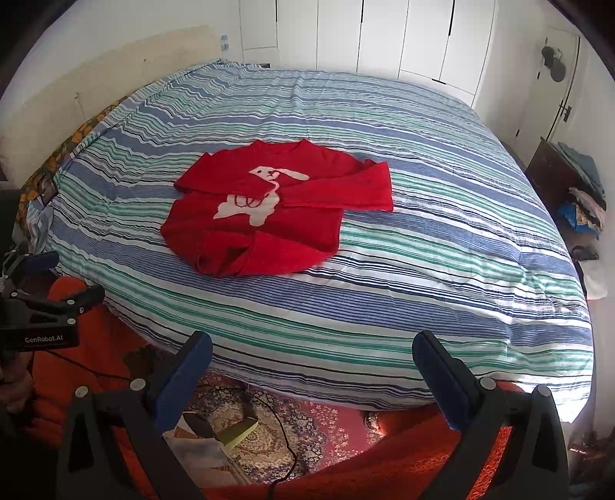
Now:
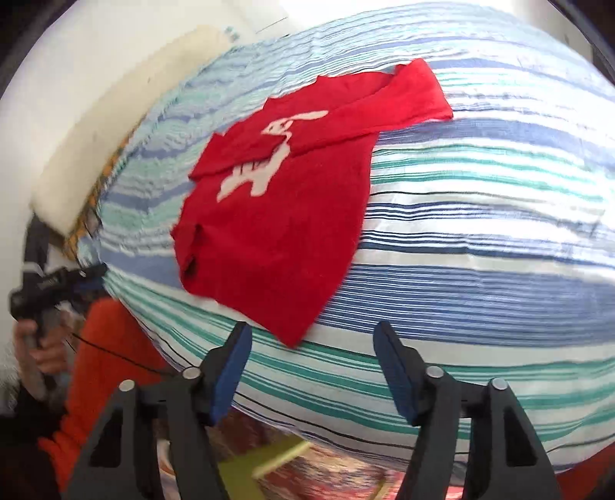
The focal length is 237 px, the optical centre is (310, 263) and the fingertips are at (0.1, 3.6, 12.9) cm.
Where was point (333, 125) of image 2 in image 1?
[314, 194]
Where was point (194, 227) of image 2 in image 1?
[201, 235]
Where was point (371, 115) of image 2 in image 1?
[342, 195]
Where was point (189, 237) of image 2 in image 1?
[194, 242]
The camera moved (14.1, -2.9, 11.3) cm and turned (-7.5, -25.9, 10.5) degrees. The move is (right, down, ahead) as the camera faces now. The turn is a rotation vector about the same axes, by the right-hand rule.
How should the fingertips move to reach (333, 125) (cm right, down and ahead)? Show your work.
Match in image 1: (314, 194)
Lens distortion: large, but it mostly cancels out here
With the camera's turn undone = (314, 194) rotated by (7.5, 25.9, -10.5) degrees = (414, 138)
Parallax in x = 414 − 333 = 81 px
Pixels from centre = 414 − 310 = 104 px
Depth = (focal length × move right − pixels from centre × move ahead) ÷ parallax = (237 × 14.1 − 104 × 11.3) ÷ 81 = (3341.7 − 1175.2) ÷ 81 = 2166.5 ÷ 81 = 26.7 cm
Right of the camera ≈ 3.0 cm
Down from the camera ≈ -17.7 cm
From the fingertips = (right, down, depth) − fingertips = (3.0, -17.7, 26.7) − (0.1, 3.6, 12.9) = (2.9, -21.3, 13.8) cm
Between the fingers? no
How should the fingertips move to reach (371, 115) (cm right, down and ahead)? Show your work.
Match in image 1: (342, 195)
Lens distortion: too large to triangulate
Depth ≈ 25.1 cm
Right of the camera ≈ 7.8 cm
Down from the camera ≈ -18.8 cm
From the fingertips = (right, down, depth) − fingertips = (7.8, -18.8, 25.1) − (0.1, 3.6, 12.9) = (7.7, -22.4, 12.2) cm
Between the fingers? no
